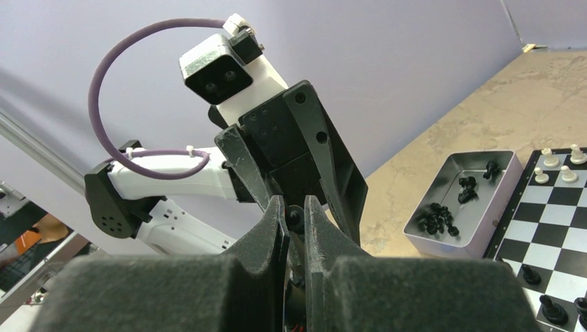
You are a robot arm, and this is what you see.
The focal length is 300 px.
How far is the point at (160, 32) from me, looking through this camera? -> 0.613 m
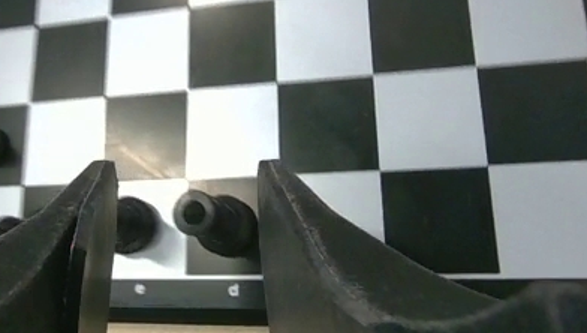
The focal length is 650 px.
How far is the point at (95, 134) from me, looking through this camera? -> 0.227 m
